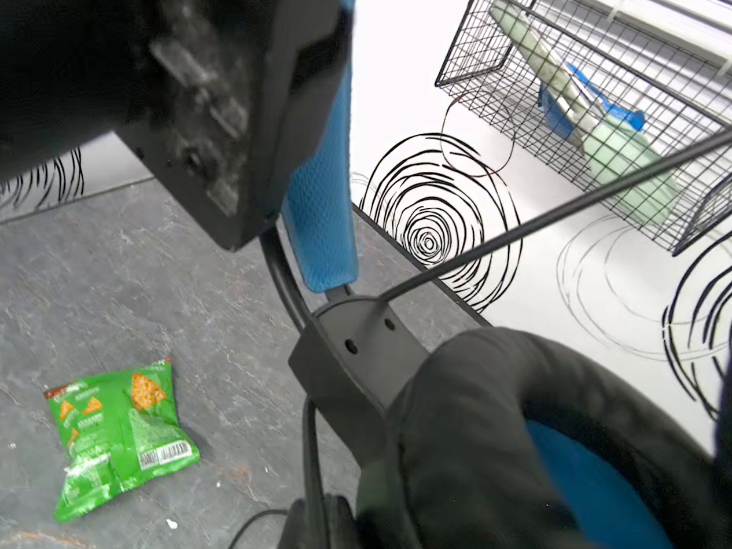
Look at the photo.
What depth does the camera see point (646, 58) at? A rough figure will do.
0.45 m.
Taking 0.2 m as the threshold, is point (249, 450) beyond it from the camera?
Yes.
How far into the scene is point (407, 102), counting from the camera? A rough figure will do.
0.68 m.
Which is nearest the camera out of point (256, 214) and point (133, 465)?
Point (256, 214).
Estimate the true distance between point (133, 465) and point (646, 58). A rough figure will do.
0.64 m.
Which is the more distant of point (79, 479) and point (323, 265)?
Point (79, 479).
